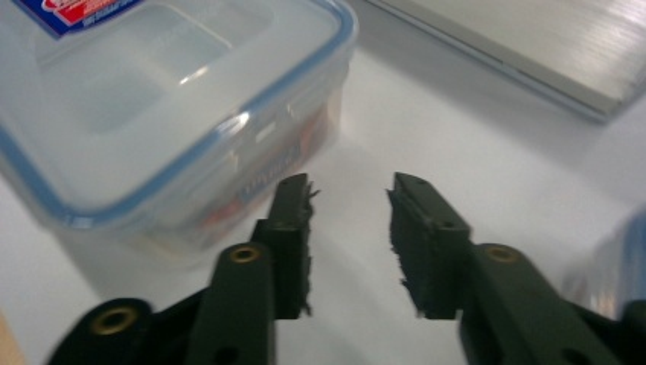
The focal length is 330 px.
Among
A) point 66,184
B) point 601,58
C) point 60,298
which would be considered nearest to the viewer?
point 66,184

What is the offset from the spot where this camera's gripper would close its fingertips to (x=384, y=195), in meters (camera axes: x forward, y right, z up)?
(0.051, 0.022, 0.000)

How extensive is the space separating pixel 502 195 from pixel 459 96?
65mm

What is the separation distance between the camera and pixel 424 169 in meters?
0.170

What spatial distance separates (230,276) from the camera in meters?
0.063

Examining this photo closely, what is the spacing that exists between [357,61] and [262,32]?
0.081m

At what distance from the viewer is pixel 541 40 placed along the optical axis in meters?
0.192

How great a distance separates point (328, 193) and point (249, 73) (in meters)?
0.067

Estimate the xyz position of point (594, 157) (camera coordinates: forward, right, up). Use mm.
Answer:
(170, 141, 13)

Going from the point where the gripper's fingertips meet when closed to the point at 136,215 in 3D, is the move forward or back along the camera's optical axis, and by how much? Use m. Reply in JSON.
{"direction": "back", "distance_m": 0.021}

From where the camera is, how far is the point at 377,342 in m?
0.133

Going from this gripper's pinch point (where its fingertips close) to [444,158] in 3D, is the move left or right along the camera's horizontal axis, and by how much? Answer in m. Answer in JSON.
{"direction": "right", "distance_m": 0.055}

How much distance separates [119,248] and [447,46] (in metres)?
0.220

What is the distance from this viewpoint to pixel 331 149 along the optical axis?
178 mm

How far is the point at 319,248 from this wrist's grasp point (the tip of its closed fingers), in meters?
0.047

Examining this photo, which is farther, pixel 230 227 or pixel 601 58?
pixel 601 58

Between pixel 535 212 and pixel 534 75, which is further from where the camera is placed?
pixel 534 75

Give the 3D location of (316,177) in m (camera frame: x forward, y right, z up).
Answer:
(0.170, -0.003, 0.003)

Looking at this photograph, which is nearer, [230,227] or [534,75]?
[230,227]

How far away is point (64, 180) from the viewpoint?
0.095m

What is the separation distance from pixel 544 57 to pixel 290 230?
0.626 feet

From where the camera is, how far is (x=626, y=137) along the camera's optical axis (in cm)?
17.5

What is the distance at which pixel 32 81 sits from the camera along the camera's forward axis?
114 mm

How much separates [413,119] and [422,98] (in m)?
0.017

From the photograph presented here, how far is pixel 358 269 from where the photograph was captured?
5.79 inches

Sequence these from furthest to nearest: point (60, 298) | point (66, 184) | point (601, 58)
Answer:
point (601, 58), point (60, 298), point (66, 184)

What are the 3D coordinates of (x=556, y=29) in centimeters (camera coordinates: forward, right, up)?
(19.6, 14.0, 9.1)
